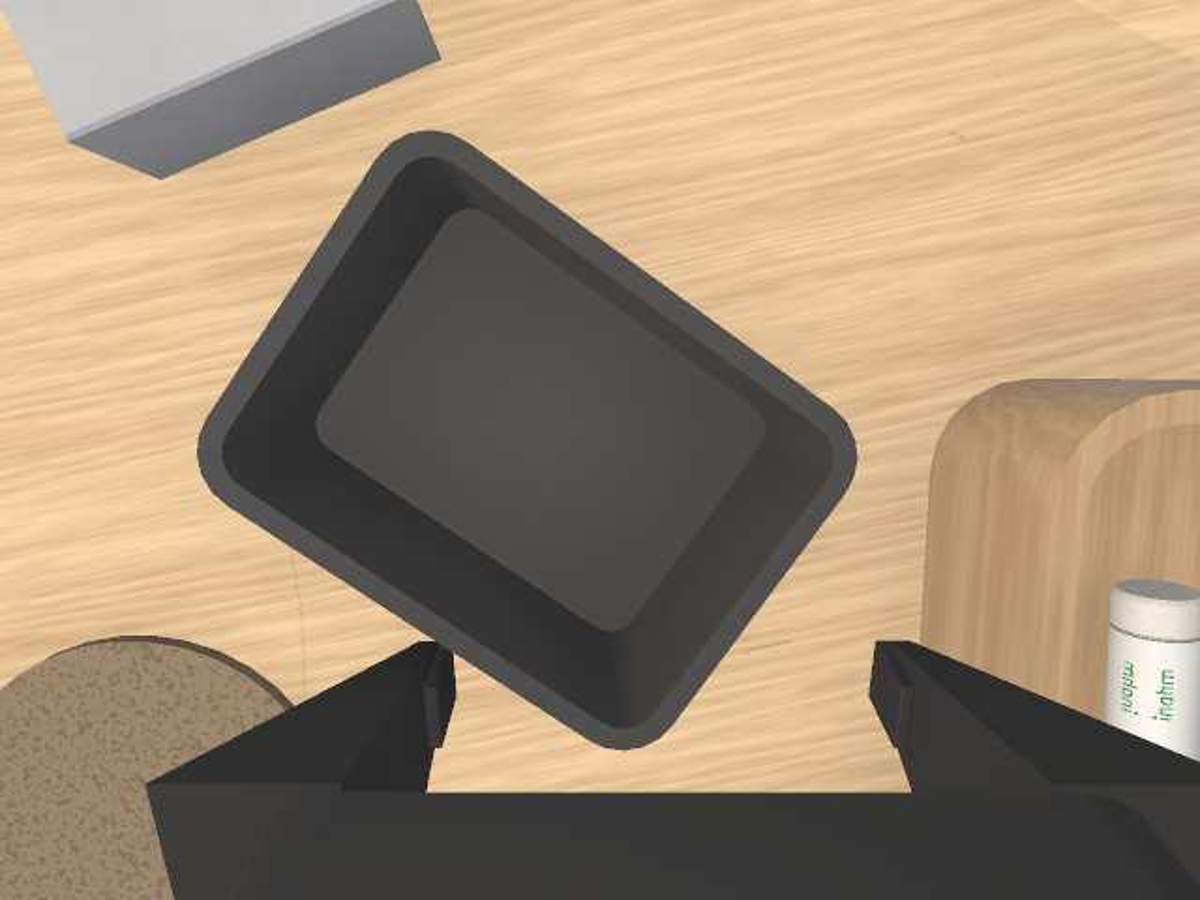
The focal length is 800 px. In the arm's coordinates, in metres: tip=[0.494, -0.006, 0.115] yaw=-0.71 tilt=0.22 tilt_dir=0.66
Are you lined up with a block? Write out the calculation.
Block: pixel (207, 68)
Going straight down, the gripper lands at: (644, 604)
Gap right in the image ≈ -0.081 m
Gap up in the image ≈ 0.111 m
Image right, in the arm's axes = (cos(yaw), sin(yaw)) = (cos(-0.71), sin(-0.71)) = (0.758, -0.652)
Image up, in the arm's axes = (-sin(yaw), cos(yaw)) = (0.652, 0.758)
Move = gap right · image right + gap up · image up = -0.081 · (0.758, -0.652) + 0.111 · (0.652, 0.758) = (0.011, 0.137) m
New position = tip + move = (0.494, -0.006) + (0.011, 0.137) = (0.505, 0.131) m
Length of the move = √(0.011² + 0.137²) = 0.137 m
Lined up (within 0.02 m)? 0.137 ≥ 0.02, so no
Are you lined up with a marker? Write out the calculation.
Marker: pixel (1155, 662)
Going straight down, the gripper lands at: (644, 604)
Gap right in the image ≈ 0.113 m
Gap up in the image ≈ -0.009 m
Image right, in the arm's axes = (cos(yaw), sin(yaw)) = (cos(-0.71), sin(-0.71)) = (0.758, -0.652)
Image up, in the arm's axes = (-sin(yaw), cos(yaw)) = (0.652, 0.758)
Move = gap right · image right + gap up · image up = 0.113 · (0.758, -0.652) + (-0.009) · (0.652, 0.758) = (0.080, -0.080) m
New position = tip + move = (0.494, -0.006) + (0.080, -0.080) = (0.574, -0.086) m
Length of the move = √(0.080² + (-0.080)²) = 0.113 m
Lined up (within 0.02 m)? 0.113 ≥ 0.02, so no
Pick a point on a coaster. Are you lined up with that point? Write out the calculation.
Coaster: pixel (104, 756)
Going straight down, the gripper lands at: (644, 604)
Gap right in the image ≈ -0.128 m
Gap up in the image ≈ -0.034 m
Image right, in the arm's axes = (cos(yaw), sin(yaw)) = (cos(-0.71), sin(-0.71)) = (0.758, -0.652)
Image up, in the arm's axes = (-sin(yaw), cos(yaw)) = (0.652, 0.758)
Move = gap right · image right + gap up · image up = -0.128 · (0.758, -0.652) + (-0.034) · (0.652, 0.758) = (-0.119, 0.058) m
New position = tip + move = (0.494, -0.006) + (-0.119, 0.058) = (0.375, 0.052) m
Length of the move = √((-0.119)² + 0.058²) = 0.132 m
Lined up (within 0.02 m)? 0.132 ≥ 0.02, so no
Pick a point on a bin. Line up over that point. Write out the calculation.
Bin: pixel (524, 443)
Going straight down, the gripper lands at: (644, 604)
Gap right in the image ≈ -0.027 m
Gap up in the image ≈ 0.040 m
Image right, in the arm's axes = (cos(yaw), sin(yaw)) = (cos(-0.71), sin(-0.71)) = (0.758, -0.652)
Image up, in the arm's axes = (-sin(yaw), cos(yaw)) = (0.652, 0.758)
Move = gap right · image right + gap up · image up = -0.027 · (0.758, -0.652) + 0.040 · (0.652, 0.758) = (0.006, 0.048) m
New position = tip + move = (0.494, -0.006) + (0.006, 0.048) = (0.500, 0.042) m
Length of the move = √(0.006² + 0.048²) = 0.048 m
Lined up to begin with (within 0.02 m)? 0.048 ≥ 0.02, so no
